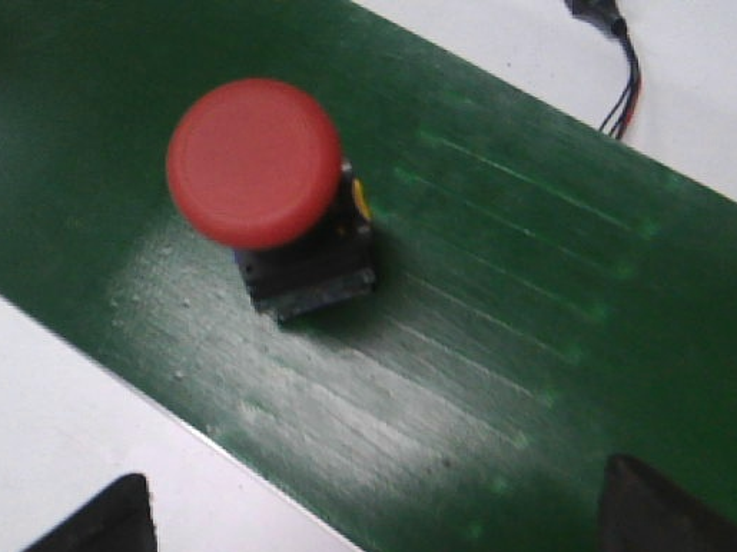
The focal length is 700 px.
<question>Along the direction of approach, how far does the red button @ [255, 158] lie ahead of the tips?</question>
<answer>61 mm forward.</answer>
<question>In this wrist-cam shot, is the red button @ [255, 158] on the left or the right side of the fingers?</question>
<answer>Should be left.</answer>
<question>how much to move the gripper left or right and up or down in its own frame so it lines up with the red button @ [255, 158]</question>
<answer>Shift 27 mm left and 52 mm up.</answer>
